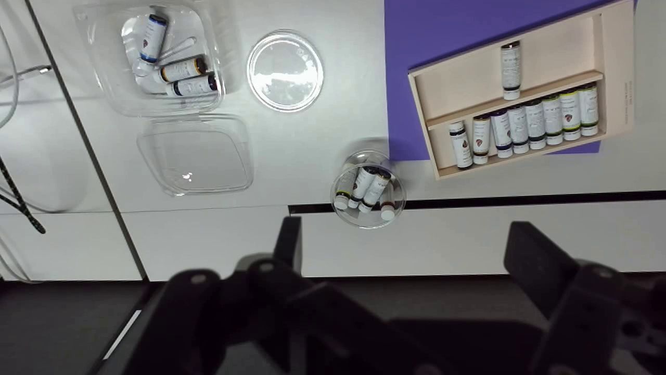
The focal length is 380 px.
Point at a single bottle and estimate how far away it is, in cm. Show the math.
Position in the image: (511, 70)
Endpoints: (511, 42), (511, 99)
Size in the image = 99 - 42 = 57 px
Real size: about 7.8 cm
Distance from the camera = focal length * real size / size in the image = 380 * 7.8 / 57 = 52.0 cm
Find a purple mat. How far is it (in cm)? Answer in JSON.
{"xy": [437, 31], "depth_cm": 53.9}
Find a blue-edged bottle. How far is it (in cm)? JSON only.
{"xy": [154, 38], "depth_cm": 56.4}
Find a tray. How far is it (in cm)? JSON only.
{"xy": [562, 54], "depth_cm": 53.6}
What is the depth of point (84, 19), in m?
0.57
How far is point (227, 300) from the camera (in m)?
0.11
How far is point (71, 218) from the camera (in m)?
0.77
